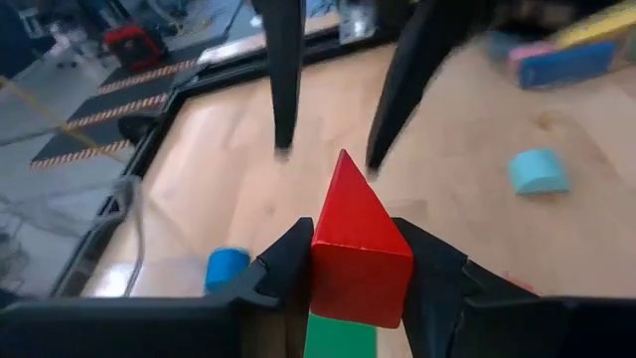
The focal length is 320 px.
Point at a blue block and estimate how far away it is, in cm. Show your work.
Pixel: (538, 175)
Edge pixels: (536, 149), (540, 193)
Apparent span = sqrt((540 - 536)^2 + (193 - 149)^2) = 44 px
Actual span ≈ 3.5 cm
Distance = focal length * actual span / apparent span = 320 * 3.5 / 44 = 25.5 cm
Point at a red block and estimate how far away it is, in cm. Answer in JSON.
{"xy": [361, 250], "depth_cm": 7.9}
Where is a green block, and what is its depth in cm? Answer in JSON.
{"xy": [339, 338], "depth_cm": 21.3}
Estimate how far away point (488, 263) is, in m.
0.224
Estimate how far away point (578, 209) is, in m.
0.229
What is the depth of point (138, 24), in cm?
307.5
